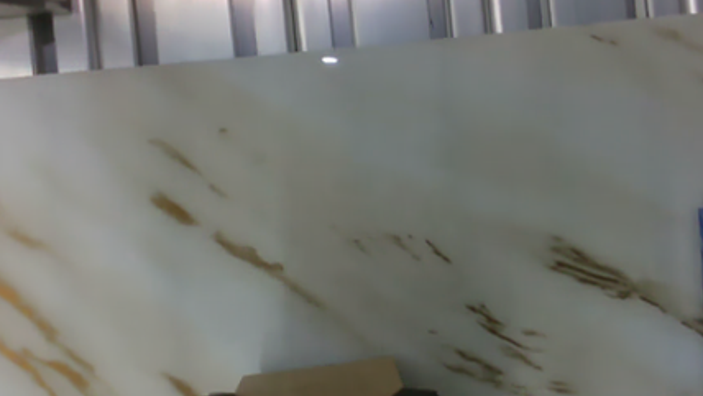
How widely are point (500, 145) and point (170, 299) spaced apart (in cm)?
14.4

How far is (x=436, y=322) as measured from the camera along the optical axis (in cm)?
29.3

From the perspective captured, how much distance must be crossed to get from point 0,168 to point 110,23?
7.1 centimetres

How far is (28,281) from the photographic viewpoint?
0.29m

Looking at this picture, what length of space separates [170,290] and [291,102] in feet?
0.29

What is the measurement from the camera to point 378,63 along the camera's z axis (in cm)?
29.4

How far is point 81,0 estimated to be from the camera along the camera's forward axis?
0.29m

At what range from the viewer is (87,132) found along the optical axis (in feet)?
0.95

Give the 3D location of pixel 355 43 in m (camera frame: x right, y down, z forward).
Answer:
(0.002, -0.062, 0.295)

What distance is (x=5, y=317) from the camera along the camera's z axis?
0.939 ft

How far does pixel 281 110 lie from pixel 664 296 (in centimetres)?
16.8

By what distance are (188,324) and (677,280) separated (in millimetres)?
193

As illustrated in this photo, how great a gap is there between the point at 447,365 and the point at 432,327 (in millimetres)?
16

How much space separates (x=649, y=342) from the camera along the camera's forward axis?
11.68 inches

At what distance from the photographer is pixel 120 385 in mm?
288

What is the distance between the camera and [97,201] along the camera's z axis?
288 millimetres

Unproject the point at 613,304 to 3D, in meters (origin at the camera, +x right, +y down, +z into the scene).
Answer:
(0.103, 0.042, 0.296)

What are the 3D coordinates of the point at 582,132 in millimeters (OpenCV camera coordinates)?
(91, -26, 297)
